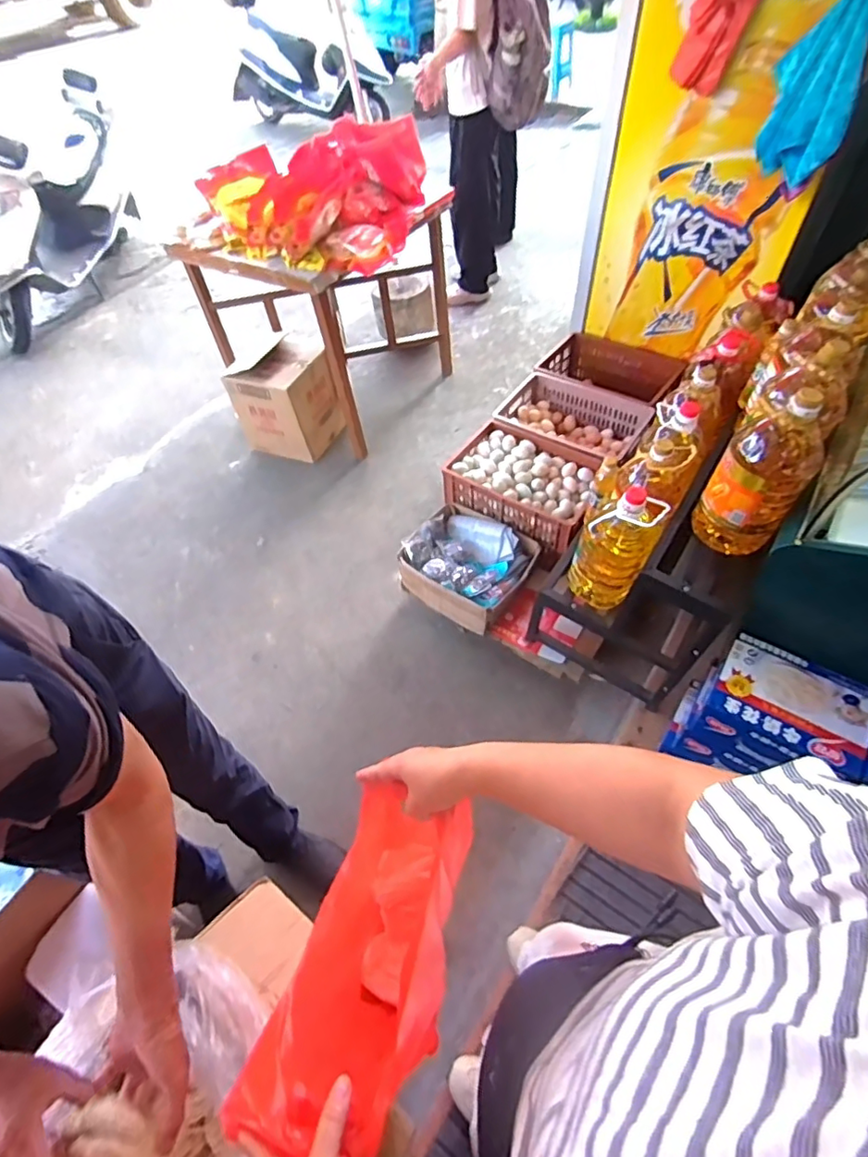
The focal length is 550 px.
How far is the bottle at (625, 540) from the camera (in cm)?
127.1
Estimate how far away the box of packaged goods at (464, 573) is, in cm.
171.0
